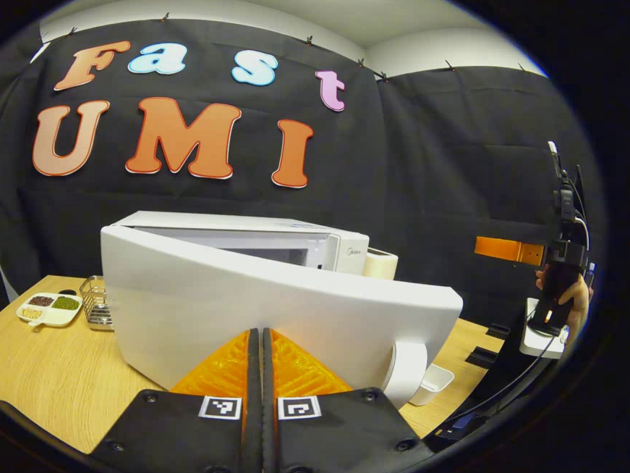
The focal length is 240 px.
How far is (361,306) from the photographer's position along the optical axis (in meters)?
0.127

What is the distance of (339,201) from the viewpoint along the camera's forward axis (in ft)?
3.510

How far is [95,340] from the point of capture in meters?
0.233

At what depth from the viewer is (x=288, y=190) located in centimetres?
90.4

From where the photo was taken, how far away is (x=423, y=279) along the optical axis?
104.8cm

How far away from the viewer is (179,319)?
15.5cm

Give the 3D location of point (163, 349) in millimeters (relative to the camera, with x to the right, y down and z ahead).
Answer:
(-143, 134, 170)

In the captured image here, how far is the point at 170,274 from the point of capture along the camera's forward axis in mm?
150

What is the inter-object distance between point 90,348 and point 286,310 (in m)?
0.392

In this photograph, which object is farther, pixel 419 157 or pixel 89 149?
pixel 419 157

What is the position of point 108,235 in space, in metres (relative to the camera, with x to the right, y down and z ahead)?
(-0.202, 0.000, 0.161)

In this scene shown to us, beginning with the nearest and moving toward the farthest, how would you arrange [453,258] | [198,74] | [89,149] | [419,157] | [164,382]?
1. [164,382]
2. [89,149]
3. [198,74]
4. [453,258]
5. [419,157]

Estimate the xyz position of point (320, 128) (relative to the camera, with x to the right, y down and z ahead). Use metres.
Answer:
(0.052, -0.547, 0.948)

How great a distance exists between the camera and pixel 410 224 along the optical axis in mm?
1141

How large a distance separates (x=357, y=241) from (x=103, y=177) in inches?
30.55

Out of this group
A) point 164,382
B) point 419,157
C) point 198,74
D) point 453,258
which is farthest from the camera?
point 419,157

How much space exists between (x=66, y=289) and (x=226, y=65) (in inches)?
42.88

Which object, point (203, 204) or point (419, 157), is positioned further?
point (419, 157)

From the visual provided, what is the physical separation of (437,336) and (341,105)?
3.970ft

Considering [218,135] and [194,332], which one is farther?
[218,135]

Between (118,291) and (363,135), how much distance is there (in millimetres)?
1254

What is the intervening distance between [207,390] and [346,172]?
3.608 feet

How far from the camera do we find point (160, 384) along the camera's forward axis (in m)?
0.195
